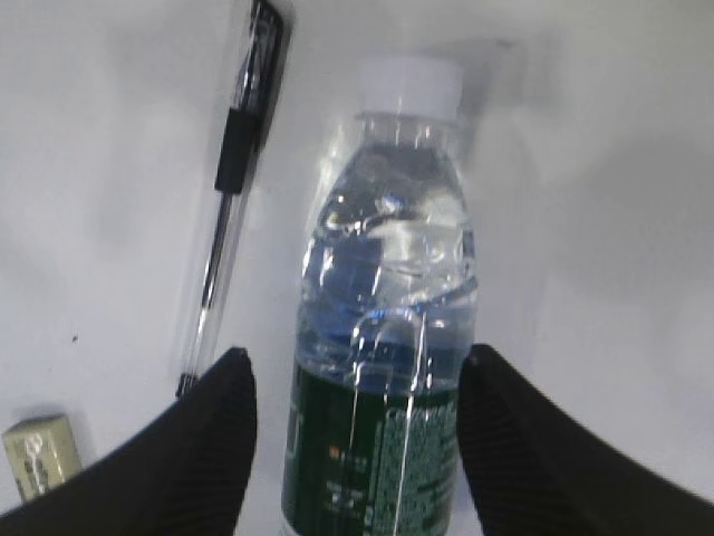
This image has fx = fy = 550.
### Reading the objects left to right like words in a sentence, does the yellowish eraser come before or after the bottle near (387, 306)?
before

### If the image were cropped to keep only x >= width / 2, would the yellowish eraser be cut out?
yes

